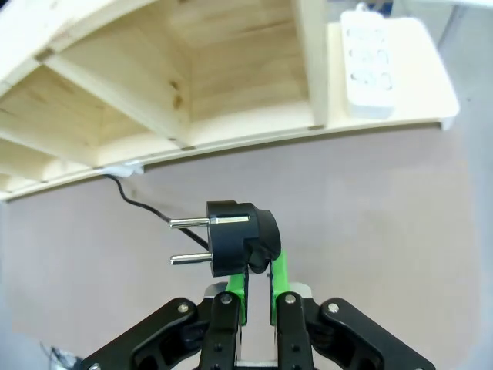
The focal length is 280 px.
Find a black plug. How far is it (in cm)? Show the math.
Location: (243, 231)
Edges: (224, 201), (226, 275)
Apparent size = sqrt((226 - 224)**2 + (275 - 201)**2) = 74 px
Actual size ~ 3.3 cm
Distance from the camera = focal length * actual size / apparent size = 280 * 3.3 / 74 = 12.5 cm
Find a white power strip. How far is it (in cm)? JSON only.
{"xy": [370, 88], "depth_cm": 32.7}
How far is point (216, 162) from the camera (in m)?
0.466
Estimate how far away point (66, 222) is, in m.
0.543
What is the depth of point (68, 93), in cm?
37.9
